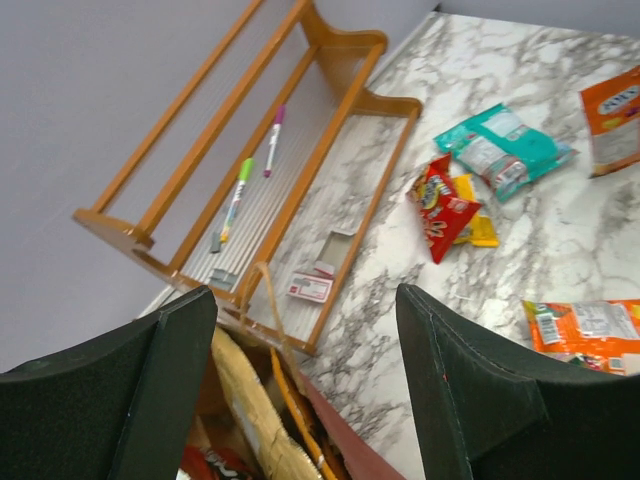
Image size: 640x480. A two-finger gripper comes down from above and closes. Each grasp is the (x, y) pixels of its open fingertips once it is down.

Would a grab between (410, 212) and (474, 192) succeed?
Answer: Yes

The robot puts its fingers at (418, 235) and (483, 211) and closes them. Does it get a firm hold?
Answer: No

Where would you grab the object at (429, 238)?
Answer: [[413, 208], [466, 185]]

